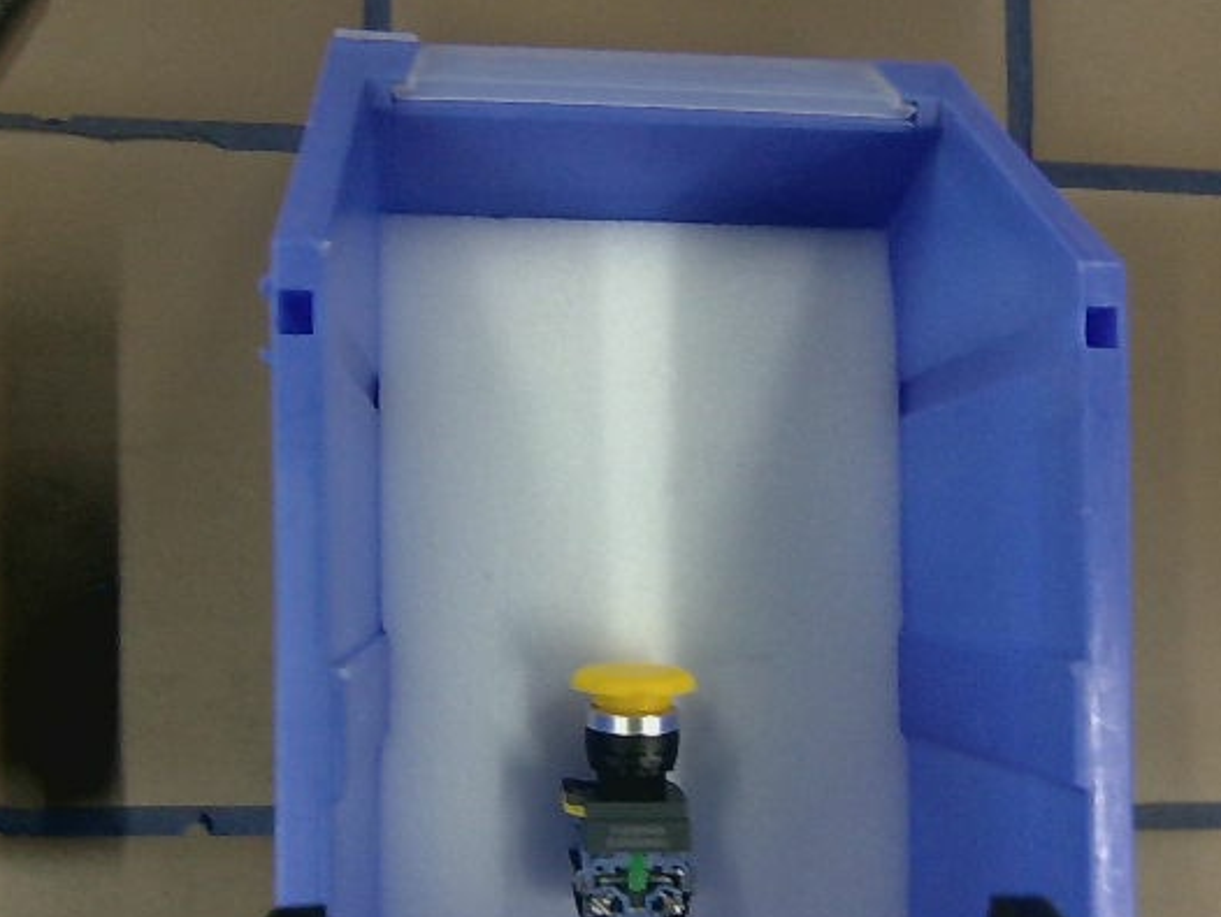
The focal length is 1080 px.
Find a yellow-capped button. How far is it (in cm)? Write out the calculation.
Position in the image: (623, 688)
Opposite edges: (574, 689), (695, 689)
Apparent span = 695 - 574 = 121 px
Physical span ~ 3.7 cm
Distance from the camera = focal length * physical span / apparent span = 1080 * 3.7 / 121 = 33.0 cm
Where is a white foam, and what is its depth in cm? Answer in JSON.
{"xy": [644, 421], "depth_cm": 36.0}
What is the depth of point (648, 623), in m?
0.357
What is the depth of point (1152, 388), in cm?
40.4
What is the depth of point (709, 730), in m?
0.357
